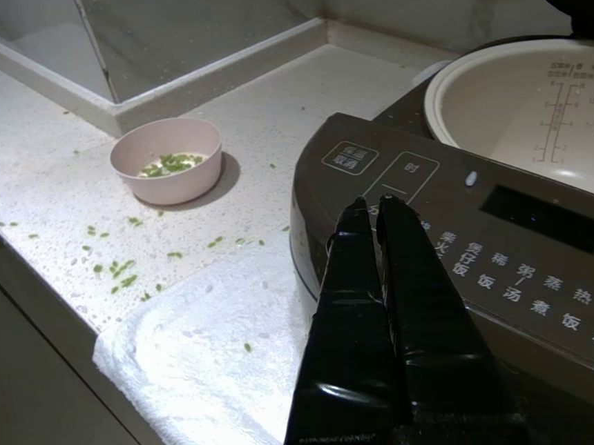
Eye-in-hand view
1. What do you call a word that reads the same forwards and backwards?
A palindrome
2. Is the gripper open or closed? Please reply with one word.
Closed
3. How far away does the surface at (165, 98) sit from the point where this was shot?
Roughly 620 millimetres.
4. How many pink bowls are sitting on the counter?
Just one
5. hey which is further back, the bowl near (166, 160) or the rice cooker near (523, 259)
The bowl, by depth.
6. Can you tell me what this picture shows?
A black gripper reaches over a dark rice cooker with its inner pot exposed, on a pale speckled counter with a white cloth, scattered green bits and a small pink bowl.
